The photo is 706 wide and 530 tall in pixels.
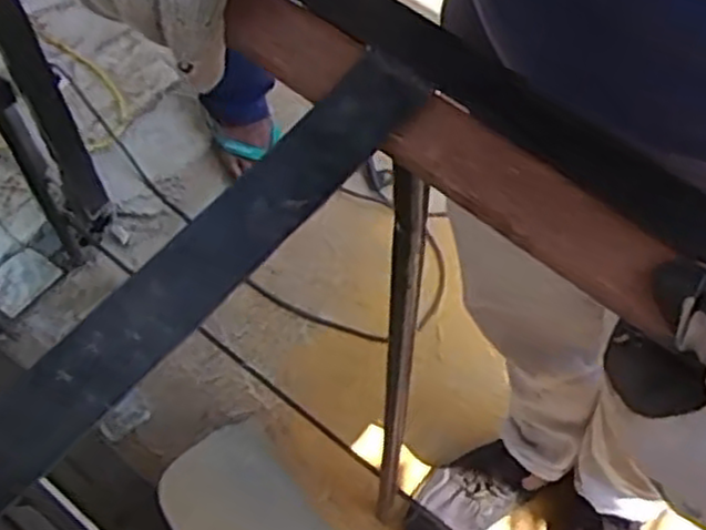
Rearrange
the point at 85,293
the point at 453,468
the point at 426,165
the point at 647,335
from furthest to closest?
1. the point at 85,293
2. the point at 453,468
3. the point at 426,165
4. the point at 647,335

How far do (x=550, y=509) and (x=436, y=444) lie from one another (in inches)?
7.68

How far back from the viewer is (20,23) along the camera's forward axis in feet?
3.348

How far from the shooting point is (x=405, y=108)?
0.350 meters

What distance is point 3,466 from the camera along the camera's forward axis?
0.279 meters

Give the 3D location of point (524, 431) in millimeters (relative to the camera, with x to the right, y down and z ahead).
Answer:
(215, 208, 1014)

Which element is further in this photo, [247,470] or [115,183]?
[115,183]

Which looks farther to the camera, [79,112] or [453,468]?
[79,112]

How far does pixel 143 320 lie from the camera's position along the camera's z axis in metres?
0.302

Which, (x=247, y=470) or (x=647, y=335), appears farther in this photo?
(x=247, y=470)

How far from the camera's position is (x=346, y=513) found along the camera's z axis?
1.104 meters

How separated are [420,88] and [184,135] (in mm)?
1117

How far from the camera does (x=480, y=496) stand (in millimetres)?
1051

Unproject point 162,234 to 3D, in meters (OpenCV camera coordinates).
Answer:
(-0.315, -0.049, 1.378)

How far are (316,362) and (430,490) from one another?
0.825ft

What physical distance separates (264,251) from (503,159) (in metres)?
0.105

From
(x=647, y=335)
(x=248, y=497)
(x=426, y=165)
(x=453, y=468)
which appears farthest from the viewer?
(x=453, y=468)

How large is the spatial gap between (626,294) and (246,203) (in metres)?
0.151

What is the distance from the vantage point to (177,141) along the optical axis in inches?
55.55

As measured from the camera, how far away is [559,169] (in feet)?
1.102

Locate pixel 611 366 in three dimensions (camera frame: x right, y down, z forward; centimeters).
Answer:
(9.7, 3.8, 30.7)

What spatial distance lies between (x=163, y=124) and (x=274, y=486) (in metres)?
0.703

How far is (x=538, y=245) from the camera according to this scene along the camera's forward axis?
0.322m
